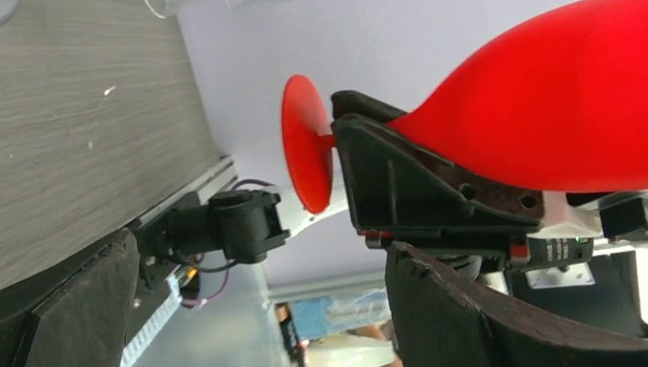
### distance from camera to the surface at (497, 171)? No need to be exact.
About 0.22 metres.

### In this picture, how far from the camera is the surface at (249, 319)? No need to be exact.
About 0.82 metres.

### Tell me if the surface at (38, 168) is beyond 0.7 metres from the camera. Answer yes or no.
No.

### Checking: how far is the surface at (121, 150) from the surface at (249, 319)? No need to be exact.
About 0.42 metres.

### camera-to-surface at (231, 335) minus camera-to-surface at (121, 150)? No need to be exact.
About 0.20 metres.

### So how far away from us is the surface at (25, 37) in this picture? No need to be exact.
About 0.41 metres.

